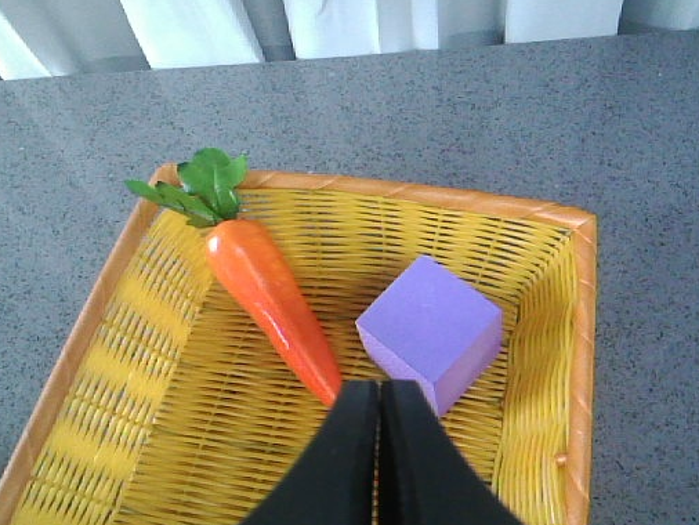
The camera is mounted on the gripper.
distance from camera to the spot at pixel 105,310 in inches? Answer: 16.2
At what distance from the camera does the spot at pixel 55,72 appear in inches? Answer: 24.6
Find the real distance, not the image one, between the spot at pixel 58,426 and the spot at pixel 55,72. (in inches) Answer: 14.6
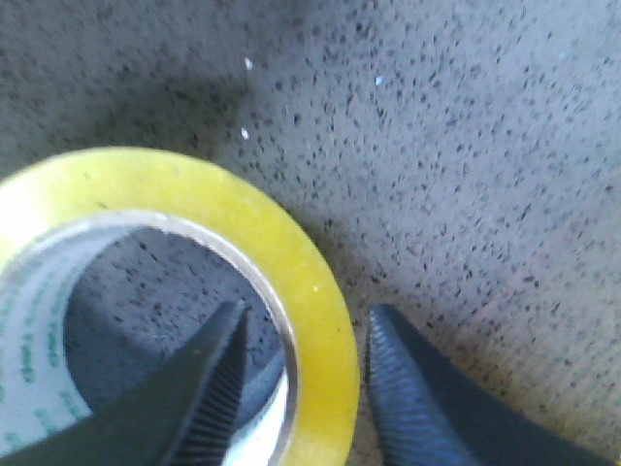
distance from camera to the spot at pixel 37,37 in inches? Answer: 6.4
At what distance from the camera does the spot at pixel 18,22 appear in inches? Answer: 6.4
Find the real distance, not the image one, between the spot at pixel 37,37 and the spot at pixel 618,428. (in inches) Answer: 9.6
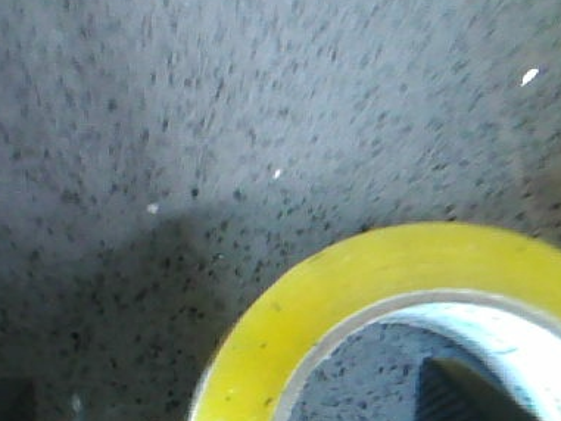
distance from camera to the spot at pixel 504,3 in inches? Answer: 9.3
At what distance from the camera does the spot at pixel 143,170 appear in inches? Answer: 8.4
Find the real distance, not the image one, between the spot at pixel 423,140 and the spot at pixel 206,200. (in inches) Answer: 2.7
